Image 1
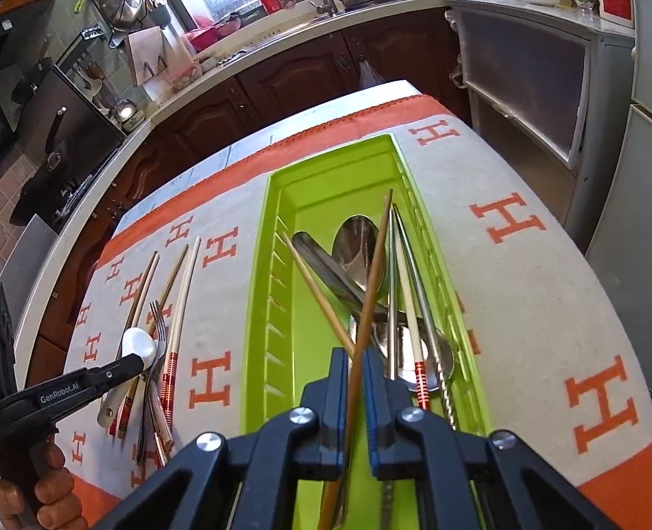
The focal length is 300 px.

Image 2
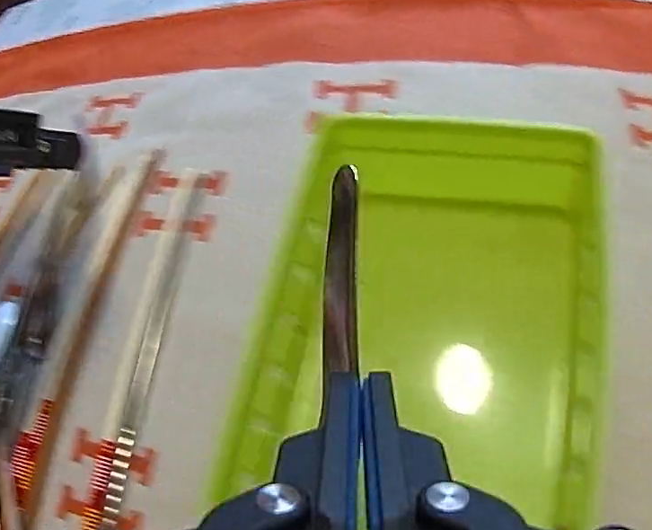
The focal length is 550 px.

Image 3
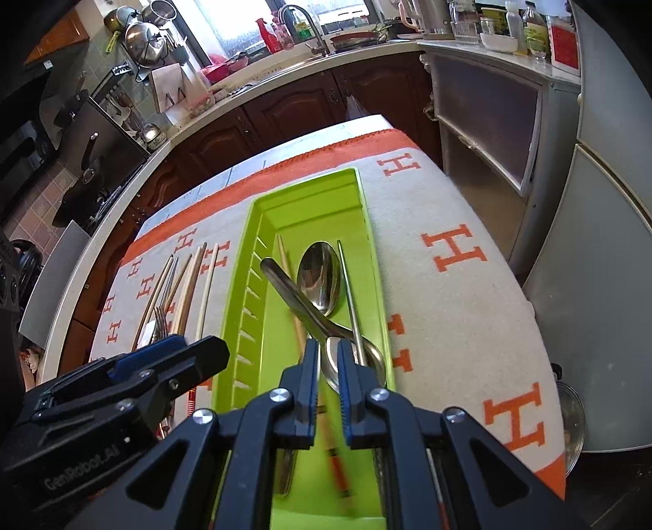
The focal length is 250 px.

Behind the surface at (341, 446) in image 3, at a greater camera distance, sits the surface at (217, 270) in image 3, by 14.8 centimeters.
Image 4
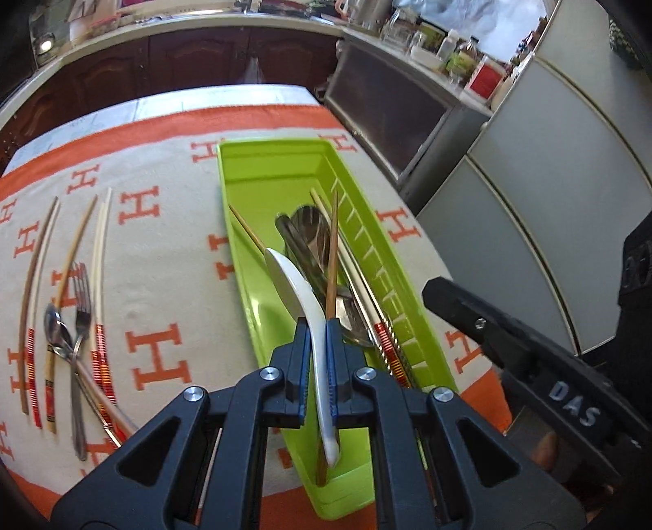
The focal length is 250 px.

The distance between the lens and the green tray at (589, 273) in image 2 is 19.2 centimeters.
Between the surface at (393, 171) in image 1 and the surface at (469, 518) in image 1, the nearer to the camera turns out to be the surface at (469, 518) in image 1.
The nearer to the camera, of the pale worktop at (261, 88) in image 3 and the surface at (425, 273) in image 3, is the surface at (425, 273) in image 3.
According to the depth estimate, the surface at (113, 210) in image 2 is 30.0 centimeters from the camera.
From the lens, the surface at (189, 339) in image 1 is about 25.2 centimeters away.
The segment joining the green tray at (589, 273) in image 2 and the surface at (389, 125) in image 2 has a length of 10.2 centimeters.
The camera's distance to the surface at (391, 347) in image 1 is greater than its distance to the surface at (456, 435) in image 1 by 9.1 centimeters.
